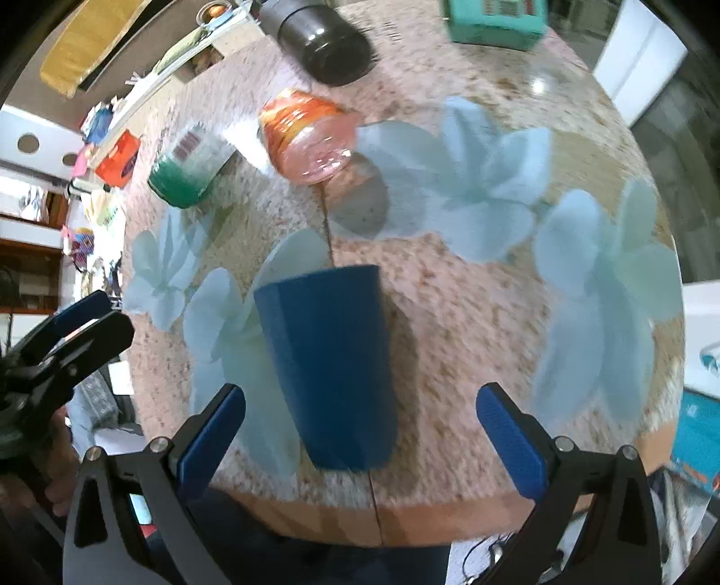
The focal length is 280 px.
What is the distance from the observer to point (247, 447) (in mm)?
216

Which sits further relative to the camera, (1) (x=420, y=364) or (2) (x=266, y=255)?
(2) (x=266, y=255)

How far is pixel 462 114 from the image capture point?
0.177m

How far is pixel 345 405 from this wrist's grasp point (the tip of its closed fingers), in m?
0.017

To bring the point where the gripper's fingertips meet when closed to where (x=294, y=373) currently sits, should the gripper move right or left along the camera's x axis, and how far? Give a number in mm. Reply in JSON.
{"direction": "left", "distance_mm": 36}

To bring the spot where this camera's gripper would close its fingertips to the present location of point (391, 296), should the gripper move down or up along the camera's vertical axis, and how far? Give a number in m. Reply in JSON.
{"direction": "up", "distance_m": 0.042}

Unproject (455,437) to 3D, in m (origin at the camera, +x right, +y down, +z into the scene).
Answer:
(0.067, 0.094, 0.174)

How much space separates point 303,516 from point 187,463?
209mm

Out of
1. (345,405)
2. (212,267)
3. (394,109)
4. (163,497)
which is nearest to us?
(163,497)

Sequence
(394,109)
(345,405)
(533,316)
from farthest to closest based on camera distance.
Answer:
(394,109), (533,316), (345,405)

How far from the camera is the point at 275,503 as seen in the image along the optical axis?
209 mm

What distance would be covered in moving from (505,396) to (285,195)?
21.0 centimetres

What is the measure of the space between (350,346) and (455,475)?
13.9 cm

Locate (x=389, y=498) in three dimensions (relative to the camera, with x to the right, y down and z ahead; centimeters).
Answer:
(2.2, 15.7, 18.3)

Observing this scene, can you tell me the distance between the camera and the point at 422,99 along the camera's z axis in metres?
0.185

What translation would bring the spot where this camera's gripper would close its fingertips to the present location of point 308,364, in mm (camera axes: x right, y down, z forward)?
(-27, -8, 3)

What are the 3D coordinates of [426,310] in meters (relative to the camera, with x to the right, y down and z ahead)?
(0.043, 0.003, 0.182)

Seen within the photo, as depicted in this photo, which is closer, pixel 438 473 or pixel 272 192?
pixel 438 473

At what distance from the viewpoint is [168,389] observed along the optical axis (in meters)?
0.244

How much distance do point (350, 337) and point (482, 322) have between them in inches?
3.75

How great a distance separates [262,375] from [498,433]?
0.599ft

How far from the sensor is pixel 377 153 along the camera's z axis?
193 mm

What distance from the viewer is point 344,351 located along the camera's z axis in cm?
13.2

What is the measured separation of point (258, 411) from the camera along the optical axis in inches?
8.37

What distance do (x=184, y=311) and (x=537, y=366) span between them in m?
0.312

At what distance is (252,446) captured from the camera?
0.215 metres

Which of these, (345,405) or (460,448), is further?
(460,448)
